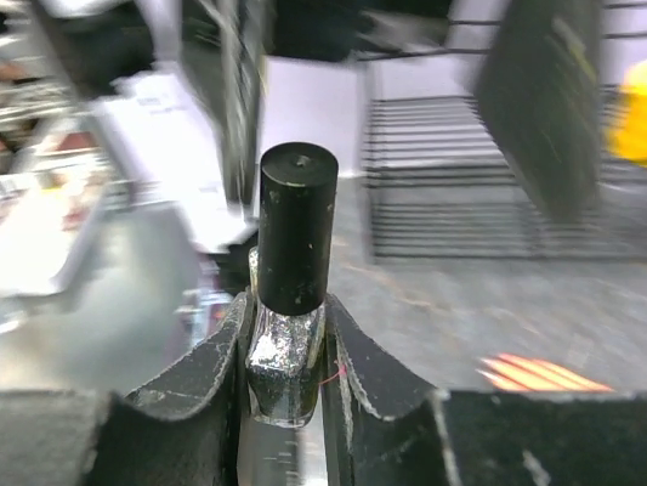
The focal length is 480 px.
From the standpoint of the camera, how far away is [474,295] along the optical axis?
61.4 centimetres

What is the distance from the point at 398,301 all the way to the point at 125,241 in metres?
0.464

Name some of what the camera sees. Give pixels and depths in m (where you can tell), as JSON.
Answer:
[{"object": "black cap", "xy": [298, 227], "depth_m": 0.088}, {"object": "small glass nail polish bottle", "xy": [287, 367]}]

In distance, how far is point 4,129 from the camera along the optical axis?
1.157 meters

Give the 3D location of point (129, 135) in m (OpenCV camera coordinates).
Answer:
(-0.334, -0.185, 0.795)

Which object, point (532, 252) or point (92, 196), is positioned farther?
point (92, 196)

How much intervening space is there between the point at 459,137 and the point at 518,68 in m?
0.727

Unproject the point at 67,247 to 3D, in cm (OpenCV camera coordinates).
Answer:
(-41.0, 0.7, 73.4)

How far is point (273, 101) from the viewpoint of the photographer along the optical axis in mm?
771

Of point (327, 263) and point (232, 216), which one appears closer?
point (327, 263)

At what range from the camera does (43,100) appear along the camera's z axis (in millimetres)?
1140

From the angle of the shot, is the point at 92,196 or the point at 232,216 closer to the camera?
the point at 232,216

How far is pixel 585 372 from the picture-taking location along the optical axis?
52.8 centimetres

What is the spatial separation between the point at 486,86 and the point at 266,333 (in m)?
0.096

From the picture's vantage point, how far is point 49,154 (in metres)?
0.982

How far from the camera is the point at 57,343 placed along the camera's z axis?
2.143 ft

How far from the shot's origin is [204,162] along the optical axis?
1.580ft

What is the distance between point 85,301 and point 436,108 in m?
0.639
